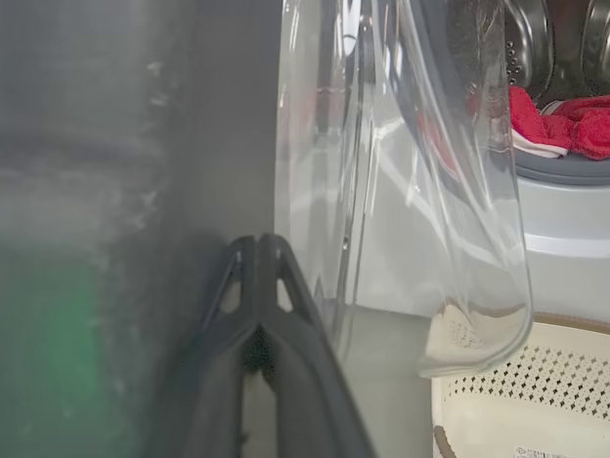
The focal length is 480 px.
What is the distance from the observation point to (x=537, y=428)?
2.004 feet

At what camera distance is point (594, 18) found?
2.191ft

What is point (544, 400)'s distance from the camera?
626mm

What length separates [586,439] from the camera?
602 mm

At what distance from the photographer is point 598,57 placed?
692 mm

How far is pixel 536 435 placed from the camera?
60.4 cm

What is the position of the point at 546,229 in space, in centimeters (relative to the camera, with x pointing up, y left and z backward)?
(0.1, -25.6, -53.0)

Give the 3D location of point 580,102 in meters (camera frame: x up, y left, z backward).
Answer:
(0.142, -0.308, -0.543)

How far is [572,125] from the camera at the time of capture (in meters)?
0.511

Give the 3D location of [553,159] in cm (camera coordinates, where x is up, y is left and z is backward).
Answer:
(7.1, -25.1, -49.7)

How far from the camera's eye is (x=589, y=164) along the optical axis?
0.471m

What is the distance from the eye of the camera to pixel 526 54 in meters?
0.738
